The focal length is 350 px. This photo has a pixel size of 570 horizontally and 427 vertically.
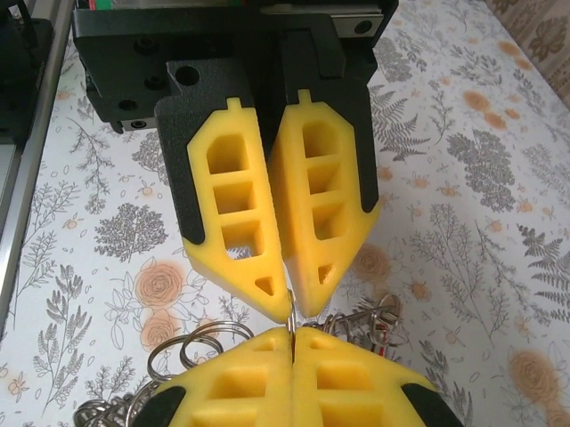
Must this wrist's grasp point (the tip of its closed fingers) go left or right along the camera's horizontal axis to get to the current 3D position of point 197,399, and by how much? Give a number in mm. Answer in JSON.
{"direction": "left", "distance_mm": 17}

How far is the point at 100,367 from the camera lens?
26.0 centimetres

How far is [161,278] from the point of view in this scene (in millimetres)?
301

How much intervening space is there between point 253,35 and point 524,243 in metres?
0.401

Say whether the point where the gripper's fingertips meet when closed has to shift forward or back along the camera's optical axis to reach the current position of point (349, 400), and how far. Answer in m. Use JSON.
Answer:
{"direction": "back", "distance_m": 0.035}

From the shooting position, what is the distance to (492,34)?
23.89 inches

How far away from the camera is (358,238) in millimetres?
106

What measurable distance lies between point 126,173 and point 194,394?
1.085 feet

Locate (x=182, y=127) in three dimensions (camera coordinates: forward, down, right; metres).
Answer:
(0.091, -0.022, -0.028)

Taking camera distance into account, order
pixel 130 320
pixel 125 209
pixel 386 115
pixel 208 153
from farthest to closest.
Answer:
pixel 386 115, pixel 125 209, pixel 130 320, pixel 208 153

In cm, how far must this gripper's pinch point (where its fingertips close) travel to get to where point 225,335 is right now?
21.0

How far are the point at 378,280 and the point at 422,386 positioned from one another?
27.9 cm

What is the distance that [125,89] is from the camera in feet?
0.353

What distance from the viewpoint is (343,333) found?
0.302 metres

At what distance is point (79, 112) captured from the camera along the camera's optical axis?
38.0 centimetres

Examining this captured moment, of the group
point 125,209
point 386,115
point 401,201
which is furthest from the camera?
point 386,115

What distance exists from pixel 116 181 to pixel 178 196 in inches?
11.47

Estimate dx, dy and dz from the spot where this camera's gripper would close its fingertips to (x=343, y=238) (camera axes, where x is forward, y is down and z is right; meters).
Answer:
(0.011, -0.028, 0.015)

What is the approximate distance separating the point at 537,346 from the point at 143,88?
0.388 metres

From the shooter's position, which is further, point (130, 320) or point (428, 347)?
point (428, 347)

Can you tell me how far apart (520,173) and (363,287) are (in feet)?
0.915

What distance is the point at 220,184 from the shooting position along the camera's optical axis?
3.68 inches

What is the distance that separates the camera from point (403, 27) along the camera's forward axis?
1.882ft

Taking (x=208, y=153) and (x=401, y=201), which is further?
(x=401, y=201)

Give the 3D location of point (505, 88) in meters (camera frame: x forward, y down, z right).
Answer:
(0.528, -0.192, 0.334)

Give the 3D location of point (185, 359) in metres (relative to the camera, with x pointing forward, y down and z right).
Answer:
(0.270, 0.114, -0.079)
